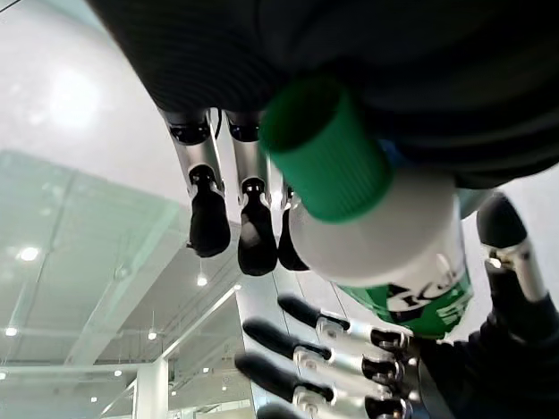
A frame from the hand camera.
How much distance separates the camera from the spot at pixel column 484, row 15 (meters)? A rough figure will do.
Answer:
0.04 m
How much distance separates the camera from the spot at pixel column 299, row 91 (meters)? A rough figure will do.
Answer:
0.06 m
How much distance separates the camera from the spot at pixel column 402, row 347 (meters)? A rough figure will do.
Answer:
0.17 m
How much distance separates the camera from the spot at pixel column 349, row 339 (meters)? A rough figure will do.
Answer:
0.18 m
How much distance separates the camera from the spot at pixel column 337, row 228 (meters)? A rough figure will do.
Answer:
0.08 m
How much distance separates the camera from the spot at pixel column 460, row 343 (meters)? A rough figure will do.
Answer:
0.16 m
